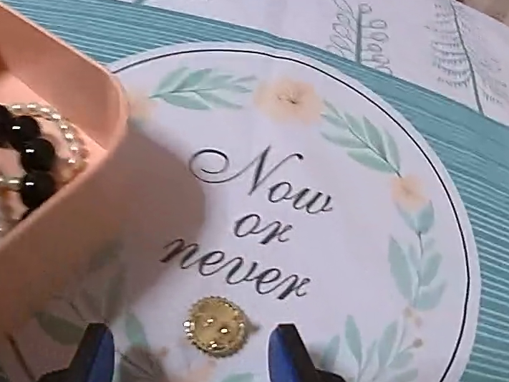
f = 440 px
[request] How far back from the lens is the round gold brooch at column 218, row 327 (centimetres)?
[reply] About 14 centimetres from the camera.
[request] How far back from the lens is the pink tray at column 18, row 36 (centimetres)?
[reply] About 16 centimetres from the camera.
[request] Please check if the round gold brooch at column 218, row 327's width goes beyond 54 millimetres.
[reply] No
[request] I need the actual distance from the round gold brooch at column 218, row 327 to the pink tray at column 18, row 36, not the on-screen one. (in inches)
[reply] Around 5 inches.
